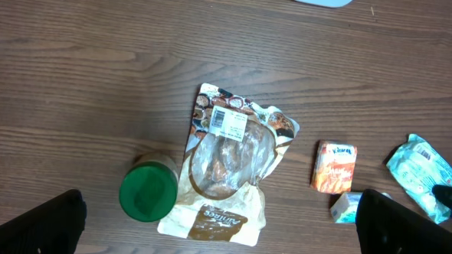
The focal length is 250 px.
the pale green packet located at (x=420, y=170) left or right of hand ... right
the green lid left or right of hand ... left
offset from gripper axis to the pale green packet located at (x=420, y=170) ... right 32.9 cm, down 17.0 cm
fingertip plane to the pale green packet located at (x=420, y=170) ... 23.7 cm
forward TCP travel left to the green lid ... 14.8 cm
